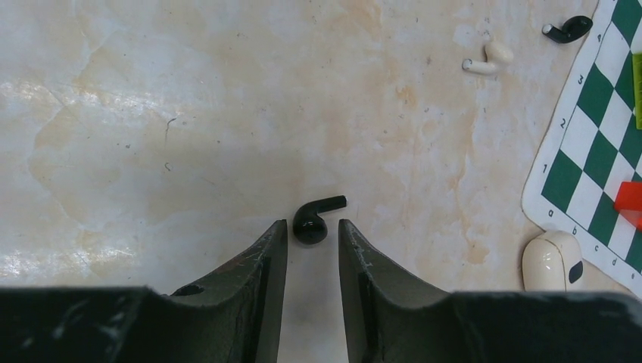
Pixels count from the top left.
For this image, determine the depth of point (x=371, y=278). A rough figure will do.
8 centimeters

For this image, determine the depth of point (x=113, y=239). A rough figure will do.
12 centimeters

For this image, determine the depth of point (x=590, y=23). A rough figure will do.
22 centimeters

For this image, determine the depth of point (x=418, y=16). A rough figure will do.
17 centimeters

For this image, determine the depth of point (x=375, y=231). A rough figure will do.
18 centimeters

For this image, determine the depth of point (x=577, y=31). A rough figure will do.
22 centimeters

